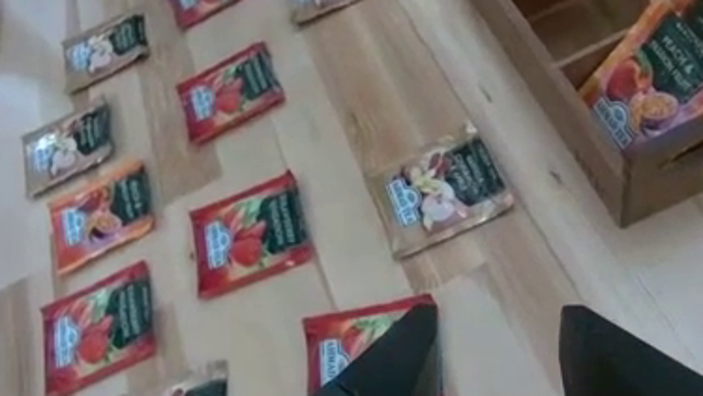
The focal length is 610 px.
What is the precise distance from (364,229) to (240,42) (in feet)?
0.691

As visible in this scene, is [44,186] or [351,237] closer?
[351,237]

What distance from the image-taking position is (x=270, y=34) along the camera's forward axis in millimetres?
491

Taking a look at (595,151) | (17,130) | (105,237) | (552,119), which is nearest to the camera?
(595,151)

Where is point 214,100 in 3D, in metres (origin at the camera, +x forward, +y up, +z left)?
(0.473, 0.072, 0.098)

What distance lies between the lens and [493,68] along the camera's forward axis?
0.398 m

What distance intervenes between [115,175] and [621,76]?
0.354 m

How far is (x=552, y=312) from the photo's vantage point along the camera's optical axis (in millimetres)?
306

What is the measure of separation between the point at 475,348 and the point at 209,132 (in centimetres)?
25.5

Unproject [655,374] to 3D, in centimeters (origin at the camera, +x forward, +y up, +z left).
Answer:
(7.1, -2.2, -3.8)

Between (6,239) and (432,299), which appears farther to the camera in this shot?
(6,239)

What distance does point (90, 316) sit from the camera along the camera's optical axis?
1.342 ft

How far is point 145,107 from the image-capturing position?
50.0 cm

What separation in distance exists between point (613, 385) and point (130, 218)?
0.412 meters

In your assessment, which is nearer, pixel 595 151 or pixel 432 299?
pixel 595 151

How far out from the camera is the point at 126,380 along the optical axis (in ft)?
1.252

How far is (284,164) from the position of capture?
42.1 centimetres

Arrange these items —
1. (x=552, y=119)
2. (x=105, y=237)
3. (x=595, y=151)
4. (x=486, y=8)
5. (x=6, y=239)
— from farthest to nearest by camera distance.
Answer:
(x=6, y=239) > (x=105, y=237) > (x=486, y=8) > (x=552, y=119) > (x=595, y=151)

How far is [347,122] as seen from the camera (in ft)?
1.375

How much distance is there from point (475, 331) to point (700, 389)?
257 mm

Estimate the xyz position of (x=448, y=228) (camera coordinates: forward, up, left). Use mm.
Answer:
(348, -17, -57)

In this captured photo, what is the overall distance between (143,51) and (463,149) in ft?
0.985

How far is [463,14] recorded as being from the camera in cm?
43.2
